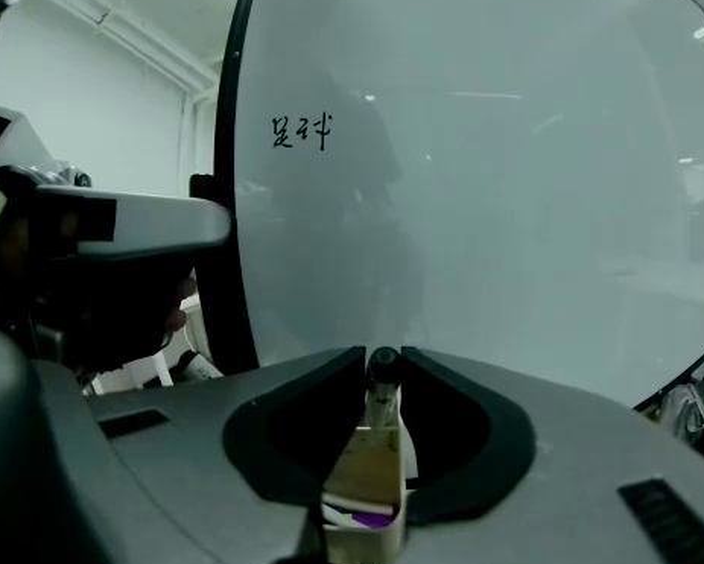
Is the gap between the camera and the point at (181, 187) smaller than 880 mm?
no
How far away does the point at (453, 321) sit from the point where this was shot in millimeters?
Looks like 164 mm.
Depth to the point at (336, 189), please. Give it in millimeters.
155 mm, roughly.
